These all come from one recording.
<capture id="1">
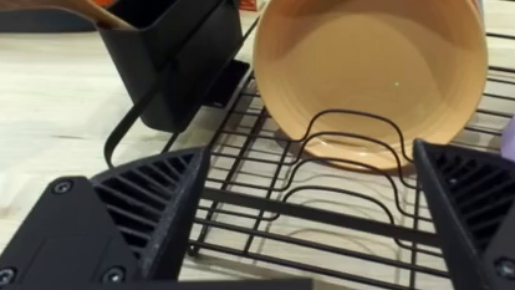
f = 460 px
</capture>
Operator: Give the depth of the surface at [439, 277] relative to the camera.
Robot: Approx. 30.6 cm.
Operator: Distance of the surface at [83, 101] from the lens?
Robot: Approx. 47.5 cm.
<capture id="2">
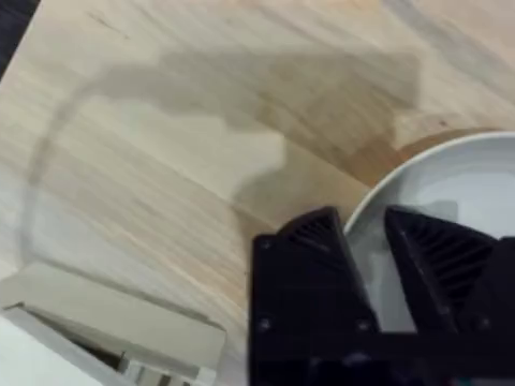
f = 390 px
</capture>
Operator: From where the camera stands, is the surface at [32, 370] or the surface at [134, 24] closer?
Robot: The surface at [32, 370].
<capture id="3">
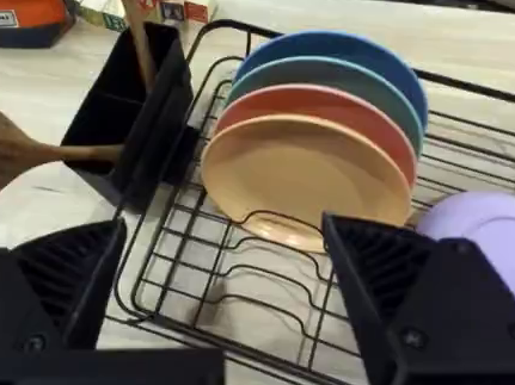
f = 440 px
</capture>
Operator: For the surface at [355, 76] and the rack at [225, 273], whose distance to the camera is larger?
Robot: The rack at [225, 273].
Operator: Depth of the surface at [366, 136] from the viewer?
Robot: Approx. 32.7 cm.
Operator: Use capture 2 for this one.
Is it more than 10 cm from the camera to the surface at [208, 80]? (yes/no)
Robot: Yes.
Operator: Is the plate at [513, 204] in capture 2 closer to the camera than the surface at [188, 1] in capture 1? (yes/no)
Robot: Yes.
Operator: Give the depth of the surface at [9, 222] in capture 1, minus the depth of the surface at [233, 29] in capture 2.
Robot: 17.1 cm.
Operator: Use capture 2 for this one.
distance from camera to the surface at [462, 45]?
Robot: Approx. 19.8 cm.
